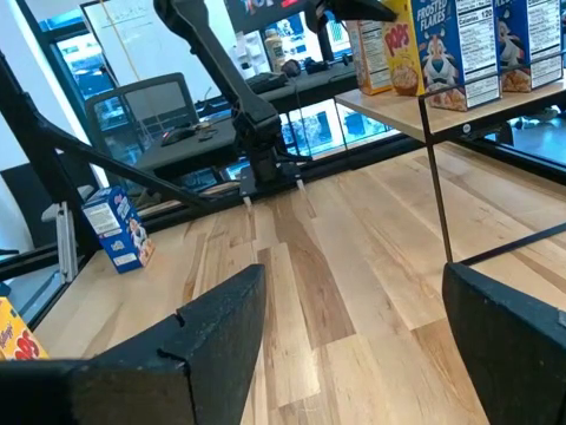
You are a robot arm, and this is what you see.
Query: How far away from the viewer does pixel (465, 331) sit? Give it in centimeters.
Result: 9 cm.
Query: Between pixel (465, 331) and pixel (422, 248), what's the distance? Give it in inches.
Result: It comes to 14 in.
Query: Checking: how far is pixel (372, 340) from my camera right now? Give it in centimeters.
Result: Close to 33 cm.
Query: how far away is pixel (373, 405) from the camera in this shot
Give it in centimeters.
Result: The camera is 27 cm from pixel (373, 405).
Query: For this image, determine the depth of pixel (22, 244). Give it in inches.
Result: Pixel (22, 244) sits about 136 in away.
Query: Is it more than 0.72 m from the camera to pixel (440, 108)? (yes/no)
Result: No.
